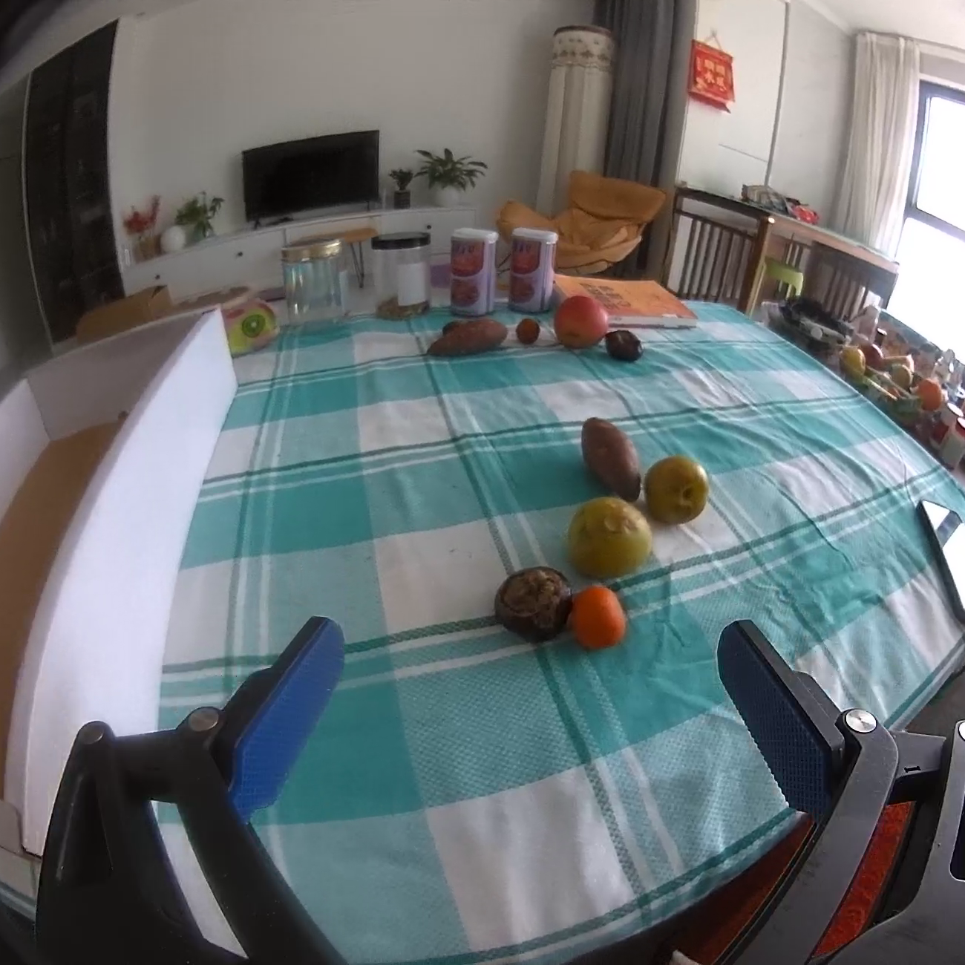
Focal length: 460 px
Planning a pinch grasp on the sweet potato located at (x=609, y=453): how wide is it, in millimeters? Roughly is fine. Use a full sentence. In reality, the sweet potato located at (x=609, y=453) is 38 millimetres wide.
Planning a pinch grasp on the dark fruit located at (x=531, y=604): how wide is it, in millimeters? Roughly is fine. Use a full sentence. In reality, the dark fruit located at (x=531, y=604) is 41 millimetres wide.
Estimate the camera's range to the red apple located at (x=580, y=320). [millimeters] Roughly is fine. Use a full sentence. In this image, the depth of the red apple located at (x=580, y=320) is roughly 509 millimetres.
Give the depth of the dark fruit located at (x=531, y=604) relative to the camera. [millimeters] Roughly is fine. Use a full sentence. From the lens, the dark fruit located at (x=531, y=604) is about 238 millimetres away.
